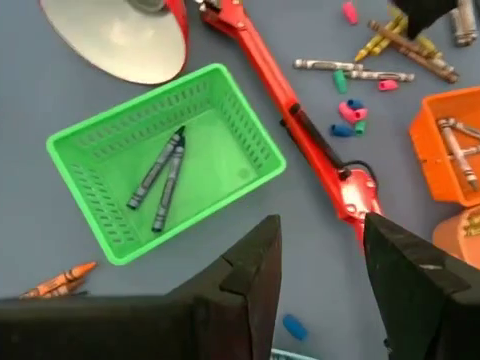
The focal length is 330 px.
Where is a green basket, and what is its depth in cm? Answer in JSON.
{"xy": [242, 111], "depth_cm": 28.4}
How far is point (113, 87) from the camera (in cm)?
31.6
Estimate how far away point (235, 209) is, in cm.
31.3
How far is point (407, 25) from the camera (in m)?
0.382
